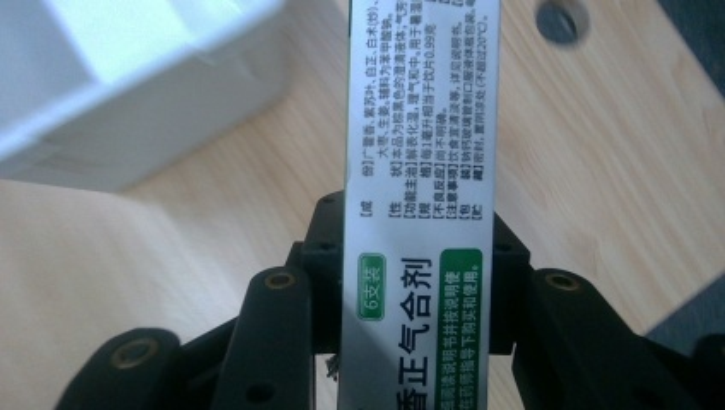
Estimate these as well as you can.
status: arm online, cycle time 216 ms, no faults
Prompt: What is the Euclidean distance between pixel column 233, row 183 and the carton near column 419, row 128? Reply in plain English.
Response: 9.1 inches or so.

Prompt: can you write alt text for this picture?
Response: a black gripper holds a white and green medicine box with chinese text above a light wood surface.

Prompt: From where the camera is, is pixel column 310, row 23 the more distant one compared to the carton near column 419, row 128?
Response: Yes.

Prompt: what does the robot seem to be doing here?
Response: picking up or moving a medicine box

Prompt: What's the z-distance of pixel column 188, row 356 from the camera? Reply in plain English.
Response: Roughly 2.5 inches.

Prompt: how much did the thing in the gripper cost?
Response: can't tell from the photo

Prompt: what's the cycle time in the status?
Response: 216 ms

